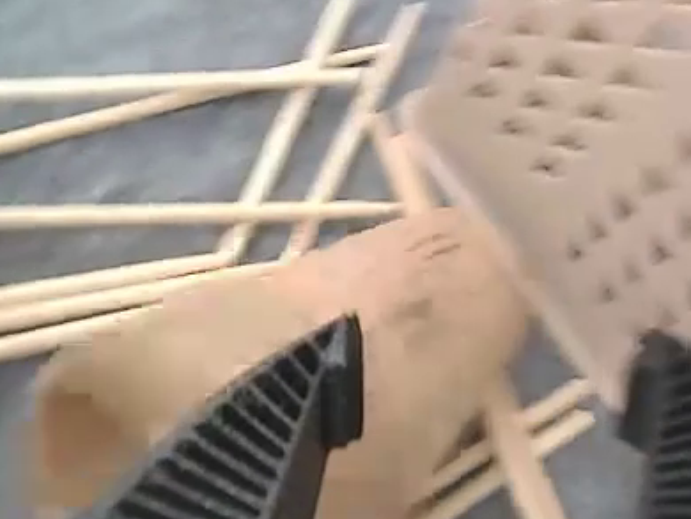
Which is more close to camera, the surface at x=403, y=73 or the surface at x=505, y=20?
the surface at x=505, y=20
Which is more close to camera, the surface at x=489, y=248 or the surface at x=273, y=475?
the surface at x=273, y=475
Which is more close to camera, the surface at x=608, y=82 or the surface at x=312, y=348?
the surface at x=312, y=348
Taking depth into account, what's the distance between the surface at x=505, y=20 and the surface at x=489, y=248?
7.8 centimetres
Compute the depth of the surface at x=206, y=57 in camera coordinates.
27.0 centimetres
